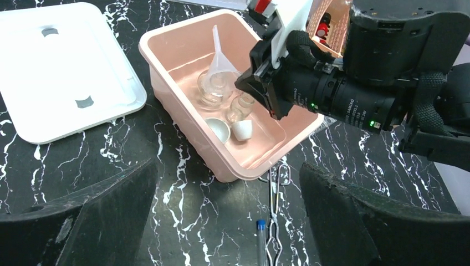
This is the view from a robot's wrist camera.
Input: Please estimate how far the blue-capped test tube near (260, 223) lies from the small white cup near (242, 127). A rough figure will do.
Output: Approx. 19 cm
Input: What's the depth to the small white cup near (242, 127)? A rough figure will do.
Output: Approx. 49 cm
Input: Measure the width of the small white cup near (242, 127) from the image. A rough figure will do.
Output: Approx. 4 cm
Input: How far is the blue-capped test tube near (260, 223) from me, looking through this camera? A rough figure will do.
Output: Approx. 45 cm
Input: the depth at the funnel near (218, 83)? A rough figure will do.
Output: Approx. 48 cm
